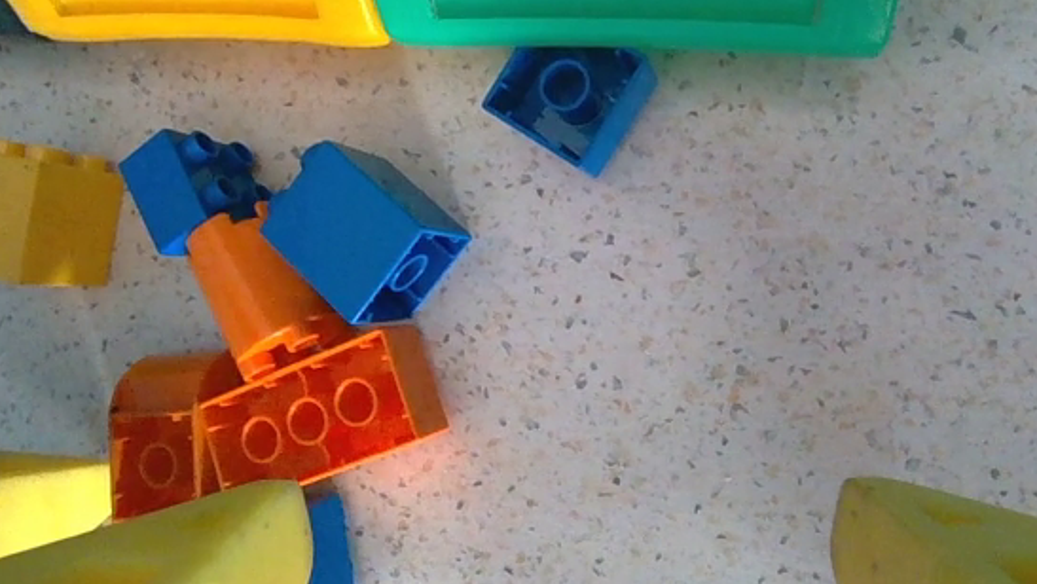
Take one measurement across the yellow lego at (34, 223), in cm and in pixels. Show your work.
Real size ~ 4.4 cm
Endpoints: (23, 286), (48, 146)
Size in pixels = sqrt((48 - 23)**2 + (286 - 146)**2) = 142 px
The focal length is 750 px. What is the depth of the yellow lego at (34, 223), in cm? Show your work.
Depth = focal length * real size / size in pixels = 750 * 4.4 / 142 = 23.2 cm
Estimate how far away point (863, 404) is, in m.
0.183
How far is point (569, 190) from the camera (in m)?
0.207
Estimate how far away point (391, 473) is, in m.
0.217
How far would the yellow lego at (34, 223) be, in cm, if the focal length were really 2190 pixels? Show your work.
Depth = focal length * real size / size in pixels = 2190 * 4.4 / 142 = 67.9 cm
